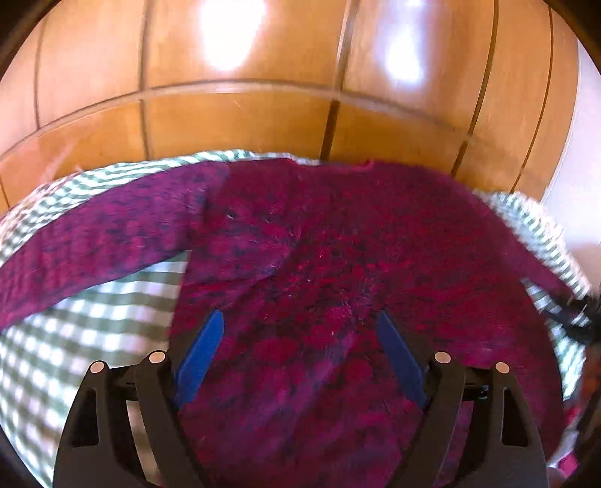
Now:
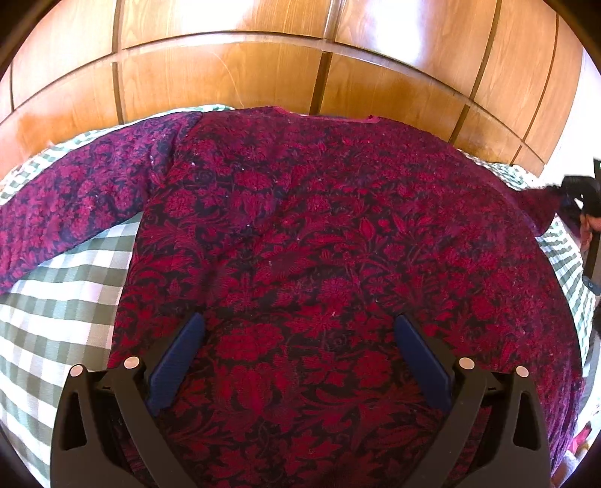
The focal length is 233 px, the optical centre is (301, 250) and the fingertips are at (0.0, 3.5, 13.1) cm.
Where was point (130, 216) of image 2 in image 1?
[175, 255]
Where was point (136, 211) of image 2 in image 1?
[180, 251]
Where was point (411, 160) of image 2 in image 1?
[401, 207]
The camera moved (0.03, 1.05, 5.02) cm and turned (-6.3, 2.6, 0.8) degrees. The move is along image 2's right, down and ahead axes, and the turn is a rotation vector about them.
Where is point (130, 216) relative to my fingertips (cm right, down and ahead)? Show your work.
Same point in image 1: (175, 255)
Lens distortion: too large to triangulate
Depth by eye: about 13.7 cm
Right of the camera: about -12.7 cm
Down from the camera: about -2.5 cm
From the fingertips = (right, down, depth) - fingertips = (-12.7, -2.5, 13.7) - (0.0, 3.5, 13.1) = (-12.7, -6.0, 0.6) cm
If I closed now, would that point be between the fingertips? no
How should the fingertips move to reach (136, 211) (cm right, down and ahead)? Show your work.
Same point in image 1: (180, 251)
Lens distortion: too large to triangulate
Depth by eye: about 14.0 cm
Right of the camera: about -12.3 cm
Down from the camera: about -2.9 cm
From the fingertips = (right, down, depth) - fingertips = (-12.3, -2.9, 14.0) - (0.0, 3.5, 13.1) = (-12.3, -6.4, 0.9) cm
If I closed now, would that point be between the fingertips? no
